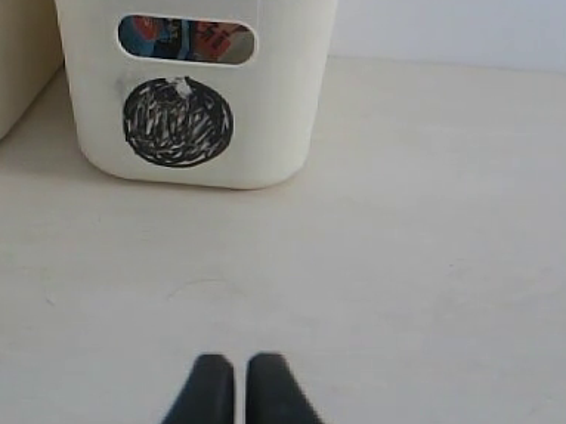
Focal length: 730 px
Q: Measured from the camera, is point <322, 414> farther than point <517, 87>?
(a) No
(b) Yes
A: (a) No
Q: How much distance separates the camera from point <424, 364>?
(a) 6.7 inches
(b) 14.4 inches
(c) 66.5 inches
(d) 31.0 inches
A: (b) 14.4 inches
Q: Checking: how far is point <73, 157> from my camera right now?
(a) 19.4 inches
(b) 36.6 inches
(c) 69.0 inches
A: (a) 19.4 inches
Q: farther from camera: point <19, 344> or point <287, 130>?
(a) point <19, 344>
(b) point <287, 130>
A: (b) point <287, 130>
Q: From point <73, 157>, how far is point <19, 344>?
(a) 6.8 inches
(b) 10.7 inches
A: (a) 6.8 inches
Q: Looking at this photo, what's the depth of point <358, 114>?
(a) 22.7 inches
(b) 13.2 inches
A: (a) 22.7 inches
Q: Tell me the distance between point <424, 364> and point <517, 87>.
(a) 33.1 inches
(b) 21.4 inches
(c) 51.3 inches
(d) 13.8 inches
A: (d) 13.8 inches
